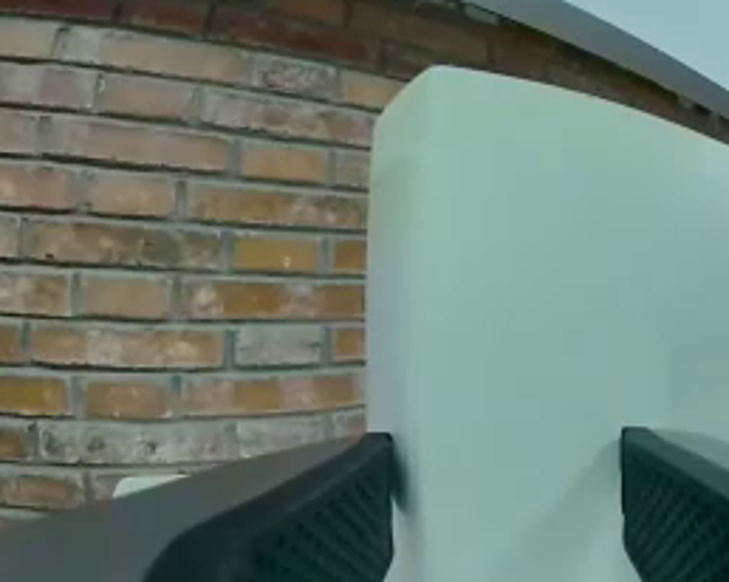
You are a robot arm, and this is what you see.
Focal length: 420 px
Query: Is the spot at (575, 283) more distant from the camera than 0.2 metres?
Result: no
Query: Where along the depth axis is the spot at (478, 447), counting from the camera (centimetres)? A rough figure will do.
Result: Maybe 9 centimetres.
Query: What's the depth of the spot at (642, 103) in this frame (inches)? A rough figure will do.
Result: Around 29 inches.
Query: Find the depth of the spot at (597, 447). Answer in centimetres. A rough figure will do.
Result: About 9 centimetres from the camera.
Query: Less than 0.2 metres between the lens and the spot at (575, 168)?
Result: yes
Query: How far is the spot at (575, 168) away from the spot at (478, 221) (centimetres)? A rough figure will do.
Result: I get 3 centimetres.
